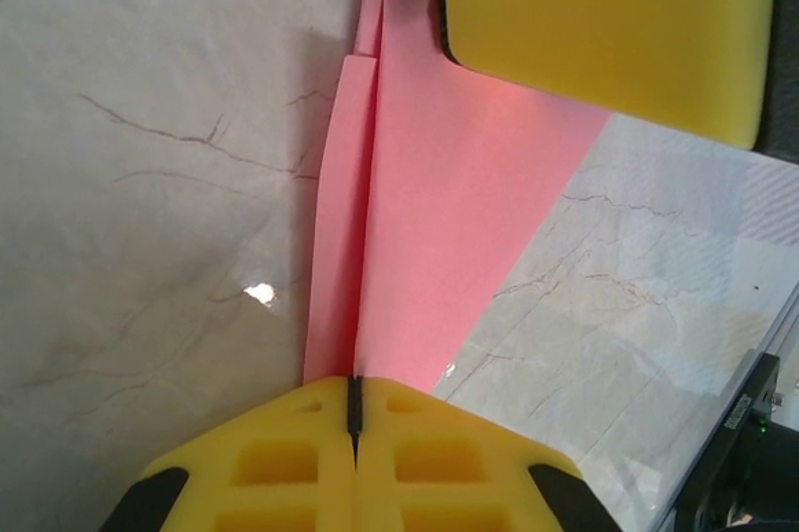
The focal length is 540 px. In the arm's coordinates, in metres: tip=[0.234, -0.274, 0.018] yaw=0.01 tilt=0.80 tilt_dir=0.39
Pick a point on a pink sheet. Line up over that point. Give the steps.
Pink sheet: pixel (466, 154)
Where the gripper would land: (340, 399)
Gap right in the picture ≈ 0.032 m
Gap up in the picture ≈ 0.042 m
Picture right, in the arm's axes = (cos(yaw), sin(yaw)) = (cos(0.01), sin(0.01)) = (1.000, 0.010)
Picture up, in the arm's axes = (-sin(yaw), cos(yaw)) = (-0.010, 1.000)
Move = gap right × picture right + gap up × picture up = 0.032 × (1.000, 0.010) + 0.042 × (-0.010, 1.000) = (0.032, 0.042) m
Goal = tip + move = (0.234, -0.274) + (0.032, 0.042) = (0.266, -0.232) m
Distance to move = √(0.032² + 0.042²) = 0.053 m
Already lined up (within 0.02 m)? 0.053 ≥ 0.02, so no
